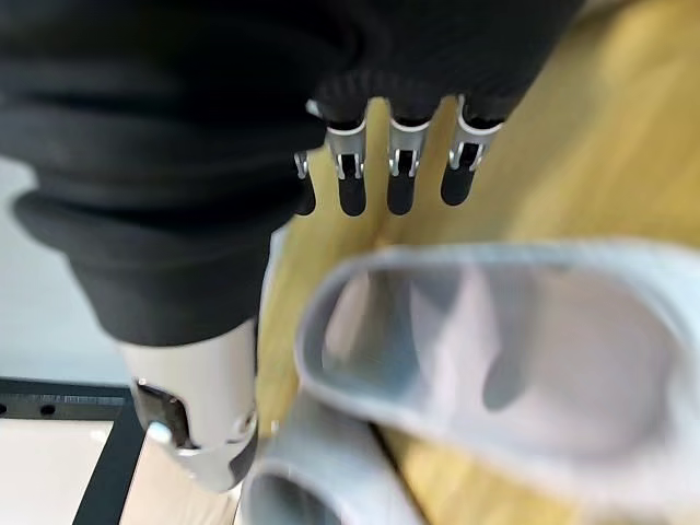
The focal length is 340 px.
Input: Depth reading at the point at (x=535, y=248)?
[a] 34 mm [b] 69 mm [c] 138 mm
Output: [c]
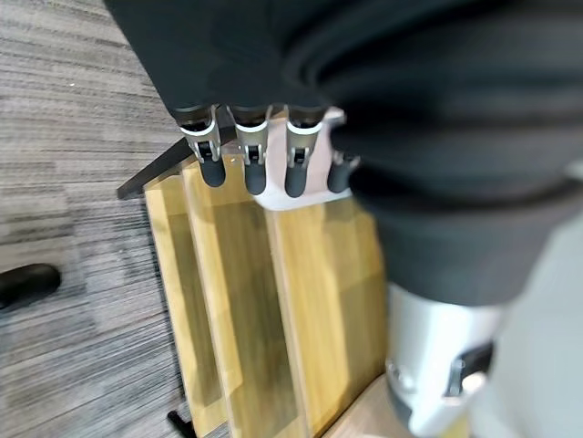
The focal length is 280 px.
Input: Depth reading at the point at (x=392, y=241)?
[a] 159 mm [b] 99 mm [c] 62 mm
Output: [c]
